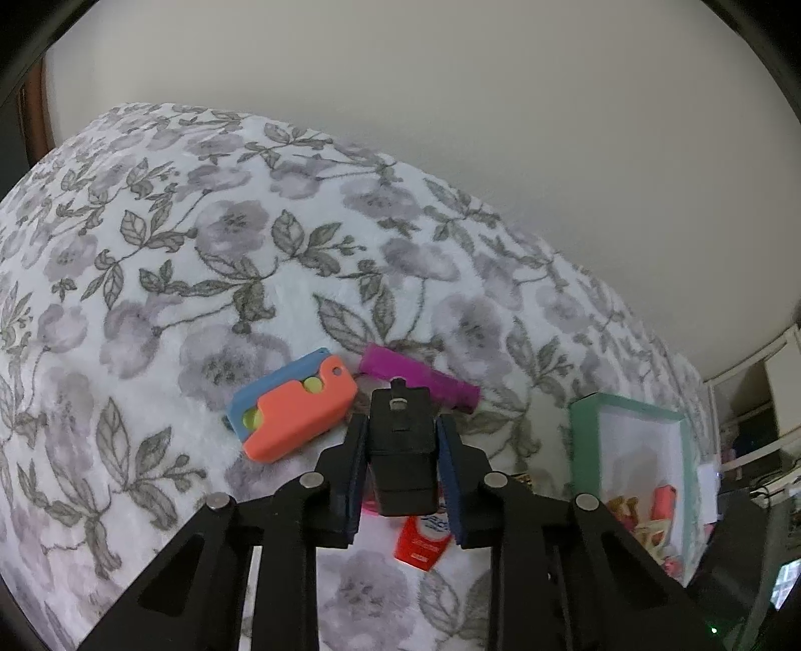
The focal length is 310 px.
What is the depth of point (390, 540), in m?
0.147
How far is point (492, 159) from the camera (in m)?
0.298
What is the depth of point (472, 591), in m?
0.143
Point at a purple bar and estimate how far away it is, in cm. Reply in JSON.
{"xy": [382, 362], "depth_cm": 18.5}
